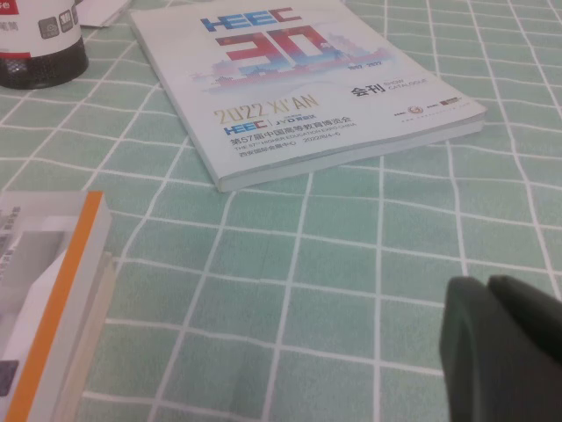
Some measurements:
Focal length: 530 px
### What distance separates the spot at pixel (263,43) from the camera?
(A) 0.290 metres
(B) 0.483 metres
B

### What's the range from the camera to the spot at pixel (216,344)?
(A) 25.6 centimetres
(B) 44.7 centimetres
A

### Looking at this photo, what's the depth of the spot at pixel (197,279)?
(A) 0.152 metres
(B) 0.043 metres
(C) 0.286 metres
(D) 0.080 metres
C

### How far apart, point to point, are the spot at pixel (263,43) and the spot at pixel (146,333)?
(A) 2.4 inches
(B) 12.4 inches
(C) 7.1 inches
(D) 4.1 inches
B

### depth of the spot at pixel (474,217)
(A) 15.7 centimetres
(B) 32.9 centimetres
B

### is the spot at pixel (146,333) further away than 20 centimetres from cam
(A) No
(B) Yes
B

